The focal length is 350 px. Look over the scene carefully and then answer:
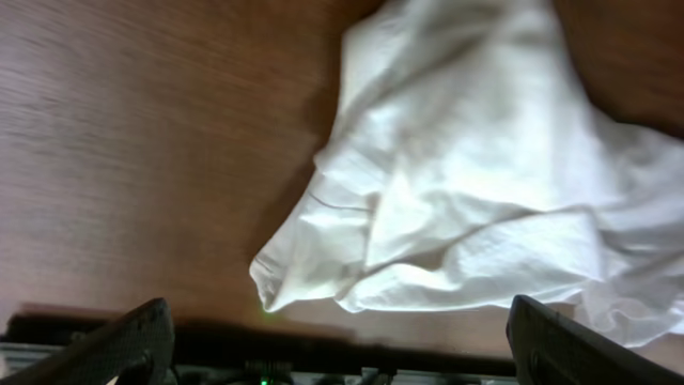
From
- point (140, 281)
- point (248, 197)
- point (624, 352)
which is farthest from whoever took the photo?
point (140, 281)

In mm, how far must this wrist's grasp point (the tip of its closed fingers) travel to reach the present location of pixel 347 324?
240

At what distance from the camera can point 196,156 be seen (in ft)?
0.586

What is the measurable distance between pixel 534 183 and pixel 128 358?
0.616 ft

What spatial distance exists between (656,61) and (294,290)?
8.83 inches

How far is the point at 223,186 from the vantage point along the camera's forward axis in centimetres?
19.4

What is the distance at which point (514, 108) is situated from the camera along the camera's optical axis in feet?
0.466

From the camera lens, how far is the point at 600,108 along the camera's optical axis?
0.179 m

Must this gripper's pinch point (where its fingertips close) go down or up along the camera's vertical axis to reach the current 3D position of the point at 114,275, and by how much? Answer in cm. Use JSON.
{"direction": "down", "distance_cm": 2.3}

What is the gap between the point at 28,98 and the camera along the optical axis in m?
0.150

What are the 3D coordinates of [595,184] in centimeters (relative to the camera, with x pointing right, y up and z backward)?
(13.5, 0.5, -18.3)

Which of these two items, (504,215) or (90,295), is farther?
(90,295)

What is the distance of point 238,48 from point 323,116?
4.8cm

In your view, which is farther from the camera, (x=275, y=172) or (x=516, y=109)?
(x=275, y=172)

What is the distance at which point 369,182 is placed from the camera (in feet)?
0.580

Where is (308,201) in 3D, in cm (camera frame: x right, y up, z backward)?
(-1.9, -0.4, -19.1)

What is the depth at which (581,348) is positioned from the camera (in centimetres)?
6.7

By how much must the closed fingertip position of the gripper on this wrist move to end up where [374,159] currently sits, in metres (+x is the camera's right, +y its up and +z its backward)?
(0.016, 0.050, -0.072)

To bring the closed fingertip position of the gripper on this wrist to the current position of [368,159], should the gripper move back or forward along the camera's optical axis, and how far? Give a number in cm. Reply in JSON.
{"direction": "forward", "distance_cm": 7.1}

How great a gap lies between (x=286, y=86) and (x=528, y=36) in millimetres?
99

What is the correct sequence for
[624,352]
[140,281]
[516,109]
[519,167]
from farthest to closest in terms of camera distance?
[140,281], [519,167], [516,109], [624,352]

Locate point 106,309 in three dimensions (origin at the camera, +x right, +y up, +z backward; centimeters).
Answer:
(-18.4, -9.0, -26.7)

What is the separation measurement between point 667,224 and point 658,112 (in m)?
0.094

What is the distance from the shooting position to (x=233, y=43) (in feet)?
0.466

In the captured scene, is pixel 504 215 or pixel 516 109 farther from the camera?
pixel 504 215

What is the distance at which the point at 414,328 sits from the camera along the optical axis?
339 mm

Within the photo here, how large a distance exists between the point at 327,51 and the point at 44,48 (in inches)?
4.44
